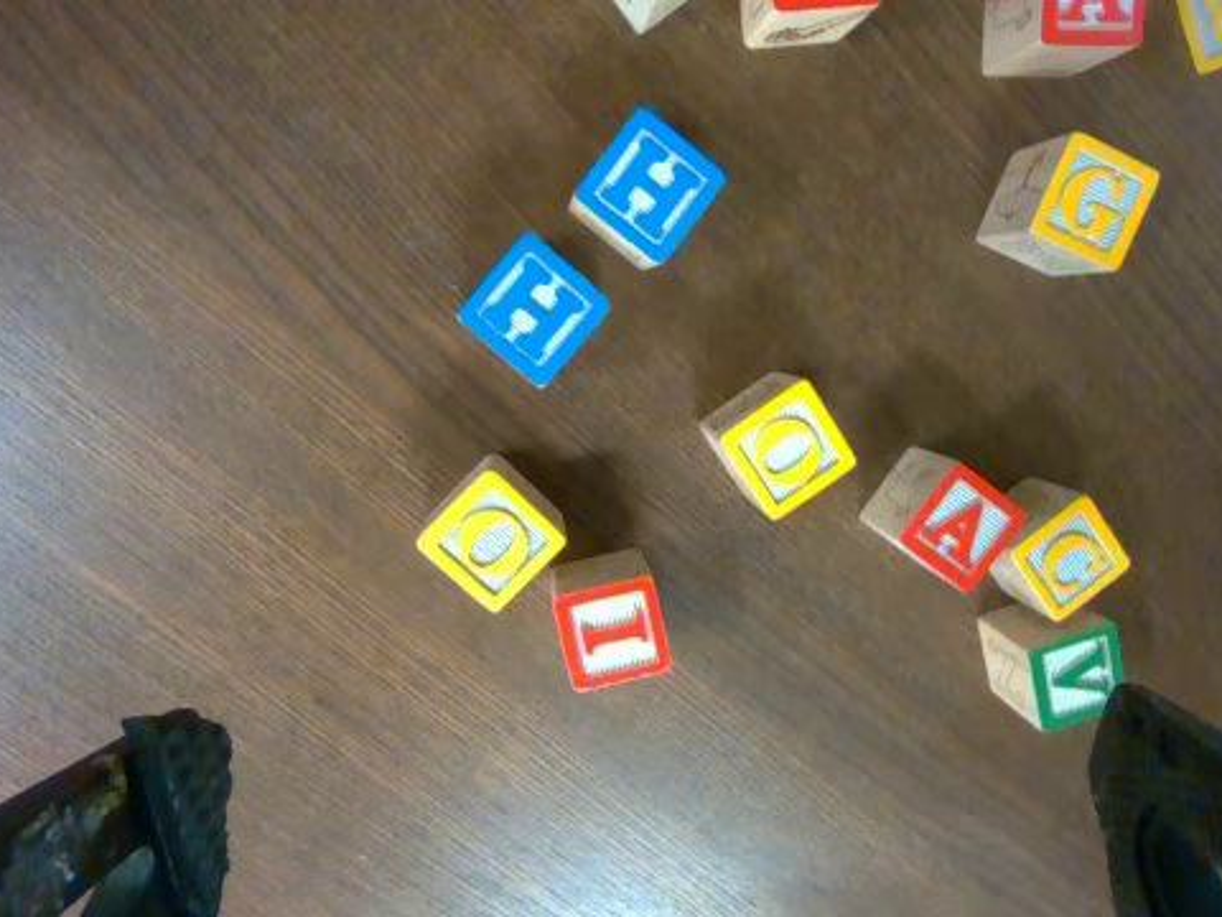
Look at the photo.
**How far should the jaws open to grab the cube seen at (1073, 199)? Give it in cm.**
Around 4.1 cm across.

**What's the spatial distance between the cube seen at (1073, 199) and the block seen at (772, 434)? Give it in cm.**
Estimated: 10.8 cm.

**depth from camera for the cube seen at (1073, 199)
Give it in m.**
I'd estimate 0.232 m.

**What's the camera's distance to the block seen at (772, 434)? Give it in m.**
It's 0.234 m away.

